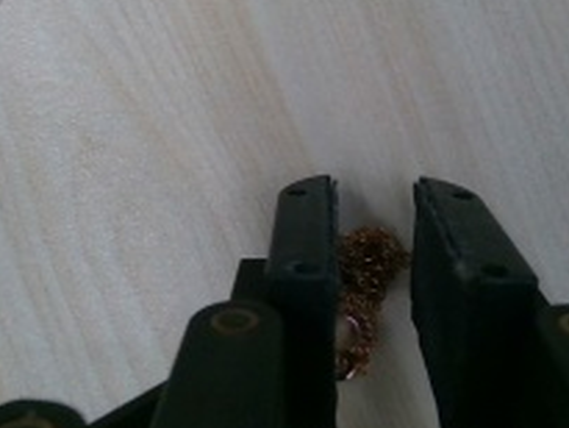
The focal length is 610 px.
sensor-to-wooden table at [4, 56] distance	11cm
camera distance difference the point at [148, 220] vs the point at [326, 323]	4cm
the point at [162, 9] depth (from camera)	11cm
measured depth of the point at [198, 62]	11cm
the point at [190, 154]–the wooden table at [4, 56] distance	4cm
the point at [367, 223] z-depth	11cm
the point at [190, 154] z distance from camera	11cm
the point at [559, 268] depth estimate	11cm
